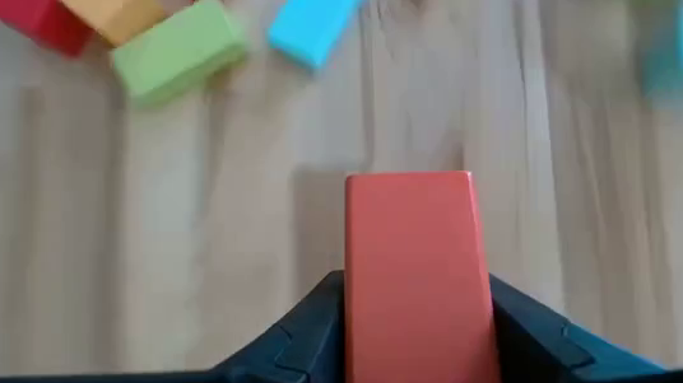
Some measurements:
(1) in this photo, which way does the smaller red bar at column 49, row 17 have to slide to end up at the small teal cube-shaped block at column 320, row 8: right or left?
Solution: Right.
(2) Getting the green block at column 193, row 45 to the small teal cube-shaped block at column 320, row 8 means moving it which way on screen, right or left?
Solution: Right.
